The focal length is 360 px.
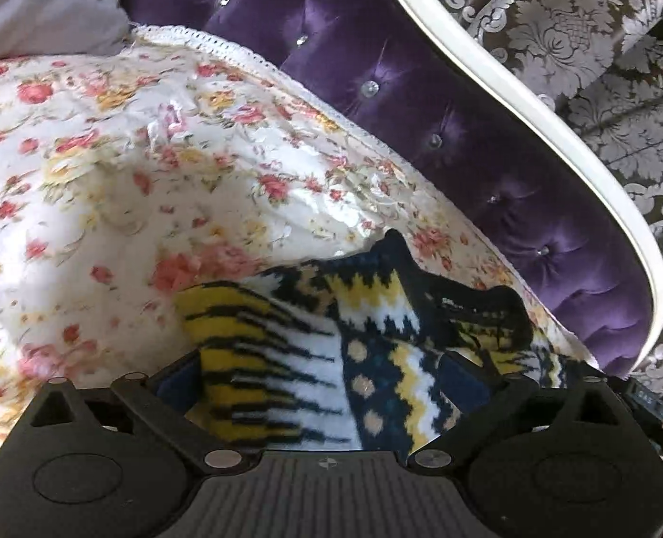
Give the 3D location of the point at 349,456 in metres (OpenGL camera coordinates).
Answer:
(0.004, -0.036, -0.063)

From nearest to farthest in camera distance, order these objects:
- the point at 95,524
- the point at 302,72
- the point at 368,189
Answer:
the point at 95,524 → the point at 368,189 → the point at 302,72

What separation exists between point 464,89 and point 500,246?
184 millimetres

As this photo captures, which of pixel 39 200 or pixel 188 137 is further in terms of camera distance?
pixel 188 137

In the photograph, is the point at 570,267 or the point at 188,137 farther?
the point at 570,267

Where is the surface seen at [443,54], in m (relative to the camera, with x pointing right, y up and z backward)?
(0.121, 0.231, -0.318)

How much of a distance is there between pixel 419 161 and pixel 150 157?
0.926ft

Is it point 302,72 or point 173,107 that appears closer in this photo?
point 173,107

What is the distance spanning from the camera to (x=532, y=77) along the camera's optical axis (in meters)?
0.324

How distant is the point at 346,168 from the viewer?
11.45 inches

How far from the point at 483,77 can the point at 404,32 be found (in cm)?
10.0

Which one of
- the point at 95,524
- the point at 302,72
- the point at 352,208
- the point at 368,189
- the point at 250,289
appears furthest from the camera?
the point at 302,72

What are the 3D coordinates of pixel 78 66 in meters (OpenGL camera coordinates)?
(-0.177, 0.143, -0.172)

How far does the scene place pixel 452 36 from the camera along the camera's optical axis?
31.1cm

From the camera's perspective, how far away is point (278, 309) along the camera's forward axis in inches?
6.50

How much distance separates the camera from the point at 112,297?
124 millimetres

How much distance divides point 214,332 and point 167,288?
2.9 centimetres

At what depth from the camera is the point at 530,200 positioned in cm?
35.6

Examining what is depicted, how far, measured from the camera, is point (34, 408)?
0.062 meters

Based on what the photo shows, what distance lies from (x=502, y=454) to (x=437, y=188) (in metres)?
0.331

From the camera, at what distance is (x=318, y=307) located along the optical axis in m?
0.181

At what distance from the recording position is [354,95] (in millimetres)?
343

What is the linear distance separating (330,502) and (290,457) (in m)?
0.015
